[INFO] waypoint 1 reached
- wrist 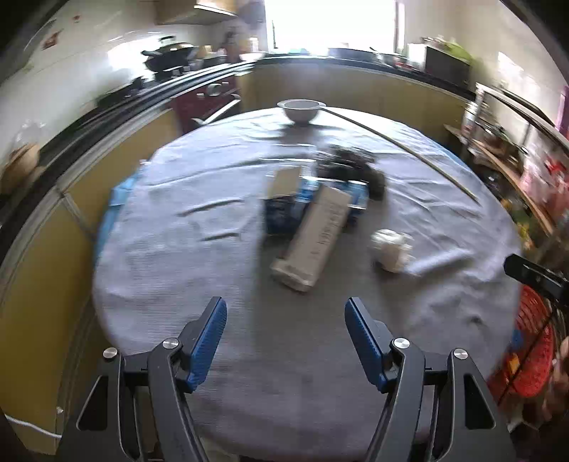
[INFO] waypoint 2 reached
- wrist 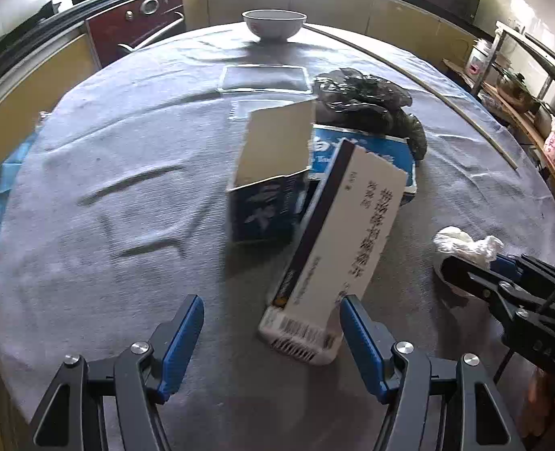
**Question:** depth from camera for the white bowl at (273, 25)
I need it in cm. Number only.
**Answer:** 32.4

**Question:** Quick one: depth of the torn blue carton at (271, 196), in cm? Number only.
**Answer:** 11.4

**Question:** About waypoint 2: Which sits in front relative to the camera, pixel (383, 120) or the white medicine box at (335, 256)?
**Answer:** white medicine box at (335, 256)

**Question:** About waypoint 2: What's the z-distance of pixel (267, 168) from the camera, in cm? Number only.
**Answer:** 10.6

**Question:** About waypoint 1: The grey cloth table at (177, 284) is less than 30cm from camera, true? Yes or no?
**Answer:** yes

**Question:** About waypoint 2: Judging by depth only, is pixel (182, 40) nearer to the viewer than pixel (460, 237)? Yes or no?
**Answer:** no

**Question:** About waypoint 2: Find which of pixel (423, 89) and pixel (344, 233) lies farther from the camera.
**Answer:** pixel (423, 89)

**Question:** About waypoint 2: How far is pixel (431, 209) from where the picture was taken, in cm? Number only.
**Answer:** 18.6

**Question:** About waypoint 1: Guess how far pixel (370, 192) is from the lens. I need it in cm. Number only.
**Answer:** 31.5

